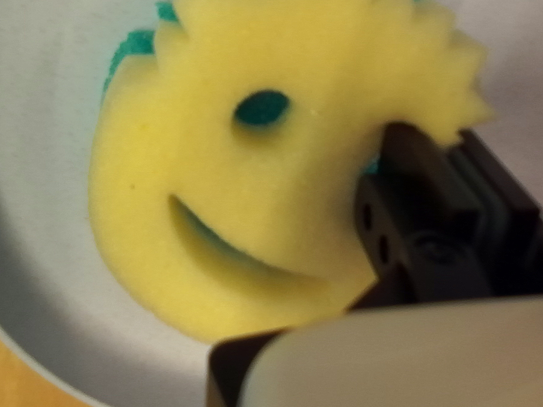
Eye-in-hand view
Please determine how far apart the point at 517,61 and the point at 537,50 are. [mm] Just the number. 7
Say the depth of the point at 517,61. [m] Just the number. 0.217
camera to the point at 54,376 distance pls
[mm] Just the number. 188
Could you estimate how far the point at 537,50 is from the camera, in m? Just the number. 0.218
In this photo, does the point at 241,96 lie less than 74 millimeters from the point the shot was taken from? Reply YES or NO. NO.
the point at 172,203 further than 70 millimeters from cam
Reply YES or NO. YES.
